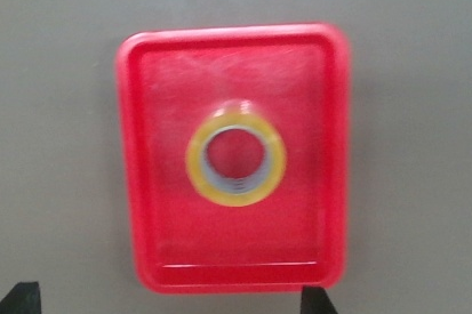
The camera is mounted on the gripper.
- How far are the fingers' ends from the tray near 168,88? In millimeters, please. A rough figure will do.
- 395 millimeters.
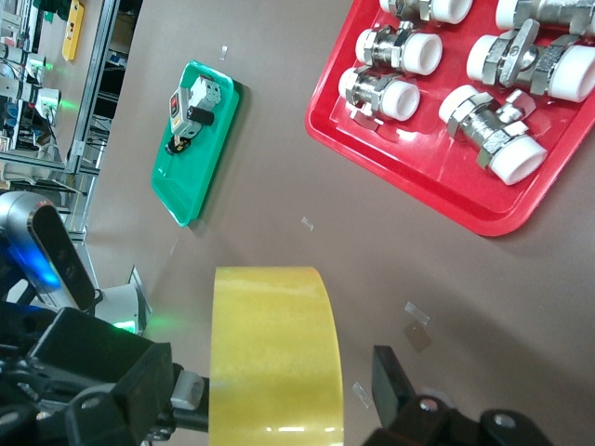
- How far are the fingers' ends from the tape near 274,344? In millimeters, please. A rough figure will do.
- 14 millimeters.
